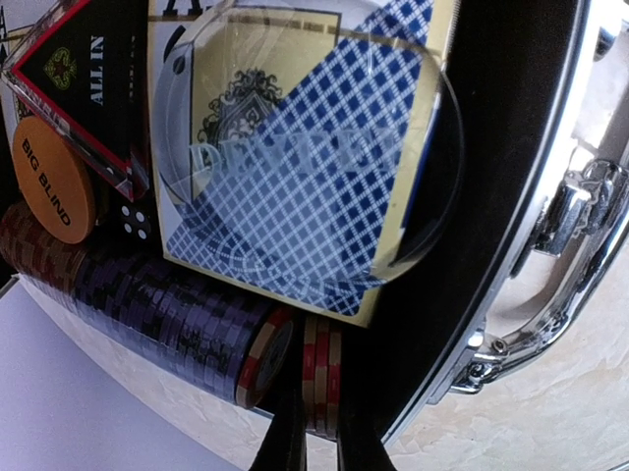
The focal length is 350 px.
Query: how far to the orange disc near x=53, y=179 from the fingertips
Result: 11.2cm
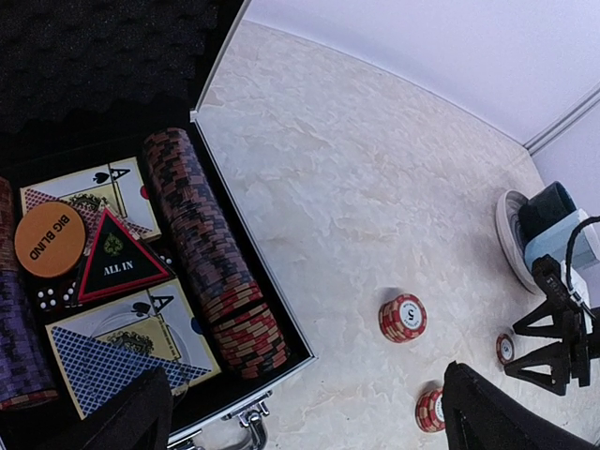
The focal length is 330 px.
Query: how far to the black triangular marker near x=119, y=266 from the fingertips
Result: 14.3cm
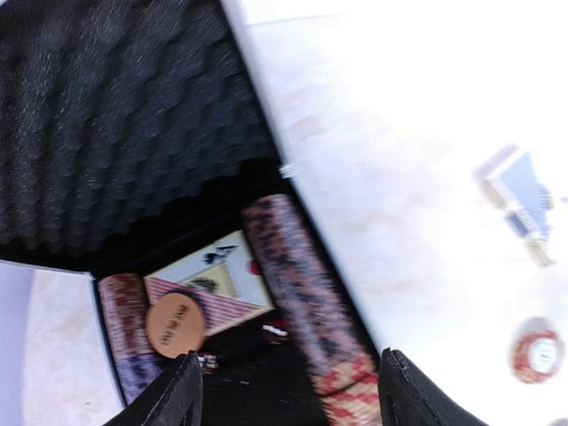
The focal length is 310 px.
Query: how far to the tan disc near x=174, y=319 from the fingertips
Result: 14.5cm
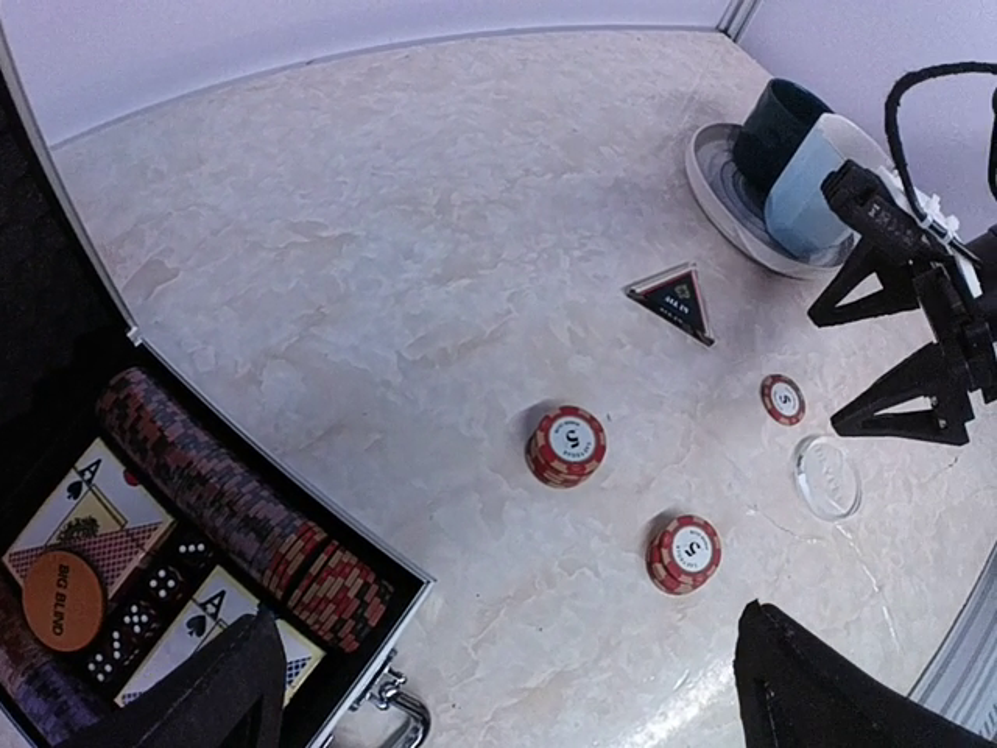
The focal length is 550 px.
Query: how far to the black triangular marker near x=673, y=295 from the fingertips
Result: 32.3cm
